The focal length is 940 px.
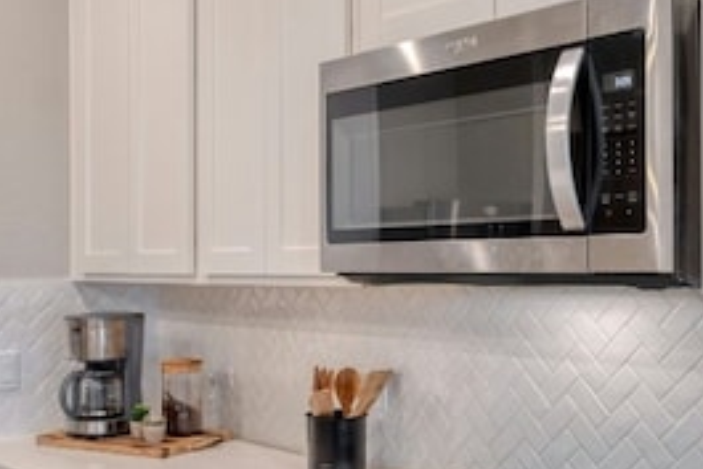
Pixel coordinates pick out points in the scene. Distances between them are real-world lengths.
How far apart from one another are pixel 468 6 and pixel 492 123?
10.0 inches

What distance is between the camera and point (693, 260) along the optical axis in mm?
1358

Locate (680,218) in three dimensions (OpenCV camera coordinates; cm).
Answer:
(48, -2, 135)

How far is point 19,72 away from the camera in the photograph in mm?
2968

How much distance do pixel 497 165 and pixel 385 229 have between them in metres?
0.30

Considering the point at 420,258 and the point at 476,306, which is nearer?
the point at 420,258

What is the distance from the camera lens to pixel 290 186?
7.02 ft

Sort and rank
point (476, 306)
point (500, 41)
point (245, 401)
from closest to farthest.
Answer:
point (500, 41)
point (476, 306)
point (245, 401)

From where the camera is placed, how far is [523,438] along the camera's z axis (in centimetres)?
199

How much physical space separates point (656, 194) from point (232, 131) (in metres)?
1.25

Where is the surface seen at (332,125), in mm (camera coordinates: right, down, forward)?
(-35, -221, 1932)

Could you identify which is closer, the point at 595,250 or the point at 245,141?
the point at 595,250

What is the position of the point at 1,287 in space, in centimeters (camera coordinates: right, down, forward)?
(-106, 16, 292)

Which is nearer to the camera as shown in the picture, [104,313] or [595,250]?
[595,250]

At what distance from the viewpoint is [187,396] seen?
2830 millimetres

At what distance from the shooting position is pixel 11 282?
9.64 ft

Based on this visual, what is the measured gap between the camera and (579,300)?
1872mm

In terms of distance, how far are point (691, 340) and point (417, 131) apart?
631 millimetres

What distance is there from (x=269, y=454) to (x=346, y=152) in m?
1.03

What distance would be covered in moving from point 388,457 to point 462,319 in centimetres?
43

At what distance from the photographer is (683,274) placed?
135cm

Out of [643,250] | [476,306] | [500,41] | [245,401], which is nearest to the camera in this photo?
[643,250]

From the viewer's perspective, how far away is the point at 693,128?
4.46 ft
